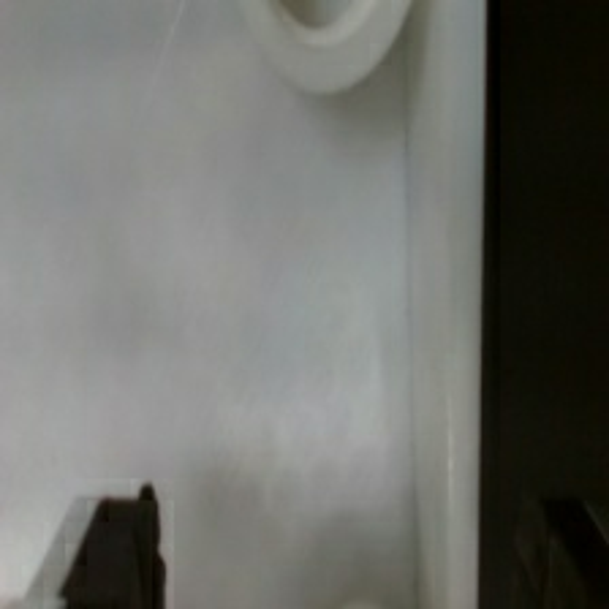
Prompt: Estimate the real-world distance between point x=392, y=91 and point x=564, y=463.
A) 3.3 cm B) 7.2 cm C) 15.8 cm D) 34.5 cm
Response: B)

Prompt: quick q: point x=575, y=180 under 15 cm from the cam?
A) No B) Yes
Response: B)

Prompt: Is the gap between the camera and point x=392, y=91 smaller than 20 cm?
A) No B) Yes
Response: B)

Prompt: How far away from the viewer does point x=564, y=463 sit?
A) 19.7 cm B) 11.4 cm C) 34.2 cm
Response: B)

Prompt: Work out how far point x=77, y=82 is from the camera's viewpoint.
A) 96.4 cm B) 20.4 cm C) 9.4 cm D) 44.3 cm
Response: C)

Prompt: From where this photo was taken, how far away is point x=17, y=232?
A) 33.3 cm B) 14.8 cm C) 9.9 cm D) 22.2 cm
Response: C)

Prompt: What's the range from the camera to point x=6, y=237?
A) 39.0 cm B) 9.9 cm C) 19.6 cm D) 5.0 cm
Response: B)

